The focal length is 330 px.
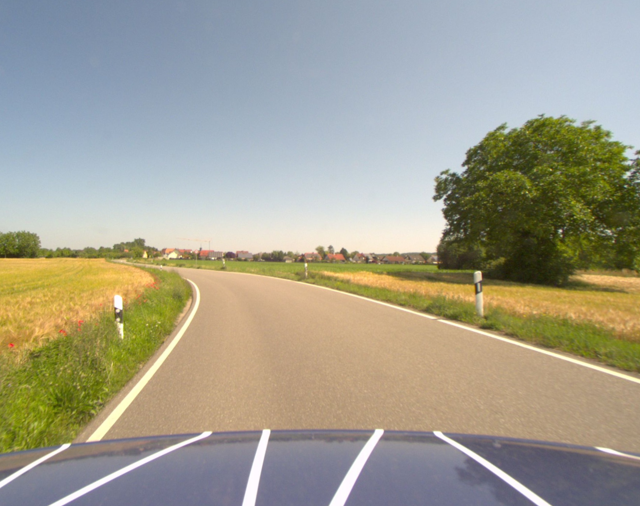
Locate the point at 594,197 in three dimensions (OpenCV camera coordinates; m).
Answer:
(18.12, -3.65, 26.29)

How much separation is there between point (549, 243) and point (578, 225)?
8.58 ft

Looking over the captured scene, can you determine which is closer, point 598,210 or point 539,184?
point 539,184

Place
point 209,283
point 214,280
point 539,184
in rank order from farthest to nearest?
point 539,184
point 214,280
point 209,283

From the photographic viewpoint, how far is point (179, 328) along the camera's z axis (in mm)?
7721

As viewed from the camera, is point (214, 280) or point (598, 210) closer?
point (214, 280)

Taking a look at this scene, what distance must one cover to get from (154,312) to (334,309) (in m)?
5.19

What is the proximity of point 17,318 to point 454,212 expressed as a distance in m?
39.3

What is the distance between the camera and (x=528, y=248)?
32.4 m

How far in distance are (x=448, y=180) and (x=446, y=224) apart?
4.58 meters

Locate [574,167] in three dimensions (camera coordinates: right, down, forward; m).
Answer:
(18.88, -6.40, 29.34)

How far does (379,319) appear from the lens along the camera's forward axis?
8.59 m

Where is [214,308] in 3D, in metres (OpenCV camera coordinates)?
(-3.59, 1.86, 10.61)

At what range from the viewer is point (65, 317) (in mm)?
7878

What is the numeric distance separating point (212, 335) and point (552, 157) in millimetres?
32188

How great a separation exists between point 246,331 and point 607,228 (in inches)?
1262

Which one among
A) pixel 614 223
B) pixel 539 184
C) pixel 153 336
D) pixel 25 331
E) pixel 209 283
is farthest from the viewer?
pixel 614 223

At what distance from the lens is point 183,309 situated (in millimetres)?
10287

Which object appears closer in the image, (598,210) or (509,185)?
(509,185)

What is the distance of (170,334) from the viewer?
7.17 meters

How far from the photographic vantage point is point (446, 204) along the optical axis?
121 ft

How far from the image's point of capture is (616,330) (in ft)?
32.7

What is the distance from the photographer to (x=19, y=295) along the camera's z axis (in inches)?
515
